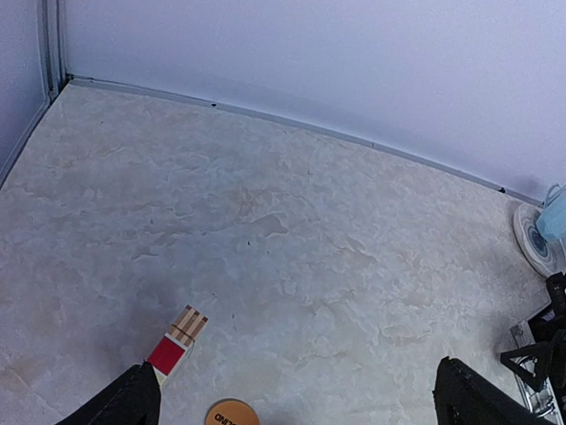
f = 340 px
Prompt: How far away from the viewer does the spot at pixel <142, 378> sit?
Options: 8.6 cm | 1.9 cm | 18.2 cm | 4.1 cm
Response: 8.6 cm

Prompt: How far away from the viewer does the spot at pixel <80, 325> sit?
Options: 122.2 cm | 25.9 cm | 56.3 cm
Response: 25.9 cm

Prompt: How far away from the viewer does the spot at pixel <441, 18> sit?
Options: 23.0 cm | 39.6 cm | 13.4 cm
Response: 39.6 cm

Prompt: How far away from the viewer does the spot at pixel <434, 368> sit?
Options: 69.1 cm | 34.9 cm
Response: 34.9 cm

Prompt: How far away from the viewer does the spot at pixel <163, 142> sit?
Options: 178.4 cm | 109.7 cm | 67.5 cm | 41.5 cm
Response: 41.5 cm

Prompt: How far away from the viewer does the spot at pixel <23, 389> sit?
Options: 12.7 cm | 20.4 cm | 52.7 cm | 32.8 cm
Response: 20.4 cm

